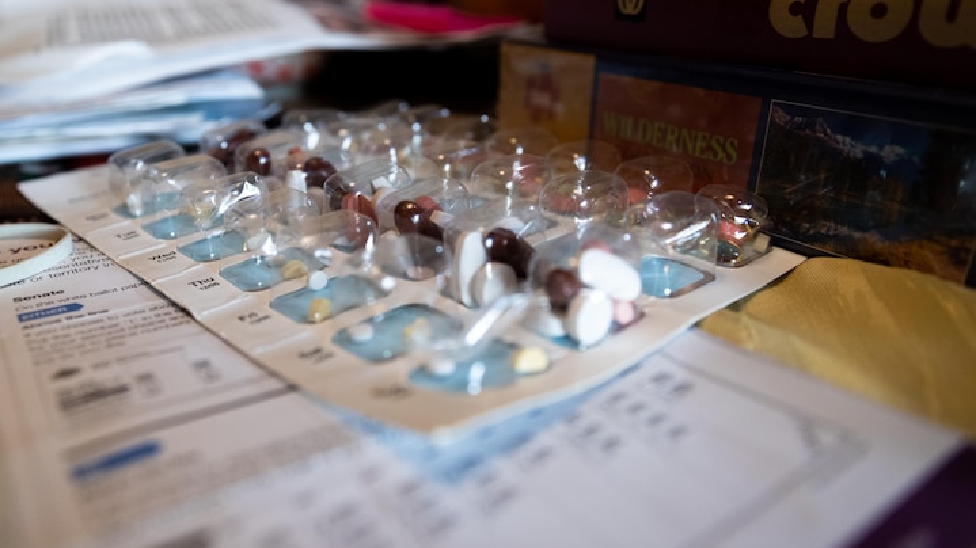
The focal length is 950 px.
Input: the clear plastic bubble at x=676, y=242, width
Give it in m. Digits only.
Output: 0.026
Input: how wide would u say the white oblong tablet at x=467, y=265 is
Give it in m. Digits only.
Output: 0.008
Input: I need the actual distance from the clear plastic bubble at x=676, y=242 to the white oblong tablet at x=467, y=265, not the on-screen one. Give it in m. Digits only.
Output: 0.058
